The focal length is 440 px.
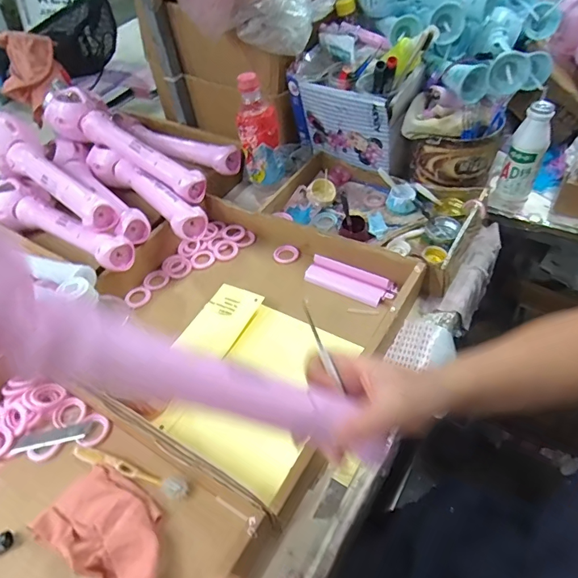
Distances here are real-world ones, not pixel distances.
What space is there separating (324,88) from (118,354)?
54.6 centimetres

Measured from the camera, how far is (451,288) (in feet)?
1.905

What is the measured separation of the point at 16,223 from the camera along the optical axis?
2.314ft

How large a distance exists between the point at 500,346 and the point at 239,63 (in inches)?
23.63

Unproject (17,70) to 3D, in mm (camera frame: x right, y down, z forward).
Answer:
(-485, -390, 781)

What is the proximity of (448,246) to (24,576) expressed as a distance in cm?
60.1

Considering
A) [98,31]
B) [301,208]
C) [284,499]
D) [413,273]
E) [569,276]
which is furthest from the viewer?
[98,31]

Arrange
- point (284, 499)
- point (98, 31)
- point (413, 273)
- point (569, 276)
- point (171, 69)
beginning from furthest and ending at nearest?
point (98, 31) > point (569, 276) > point (171, 69) > point (413, 273) > point (284, 499)

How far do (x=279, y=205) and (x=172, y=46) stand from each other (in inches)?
13.45

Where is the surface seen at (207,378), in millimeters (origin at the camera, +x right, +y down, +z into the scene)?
(-49, 54, 264)

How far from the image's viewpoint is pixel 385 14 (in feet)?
2.232

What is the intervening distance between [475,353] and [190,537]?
0.305 metres

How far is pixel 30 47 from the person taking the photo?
0.777 m

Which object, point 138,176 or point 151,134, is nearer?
point 138,176

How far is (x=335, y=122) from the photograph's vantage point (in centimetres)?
68.3

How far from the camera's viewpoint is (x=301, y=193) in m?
0.709

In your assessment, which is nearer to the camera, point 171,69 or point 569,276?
point 171,69

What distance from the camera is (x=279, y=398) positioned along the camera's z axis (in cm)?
28.5

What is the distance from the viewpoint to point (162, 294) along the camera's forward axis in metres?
0.625

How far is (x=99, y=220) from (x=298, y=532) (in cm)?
45.1

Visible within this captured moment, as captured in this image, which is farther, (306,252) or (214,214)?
(214,214)

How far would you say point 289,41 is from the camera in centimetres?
61.7

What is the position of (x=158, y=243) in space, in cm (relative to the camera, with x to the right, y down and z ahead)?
(-20.1, -7.0, 67.1)
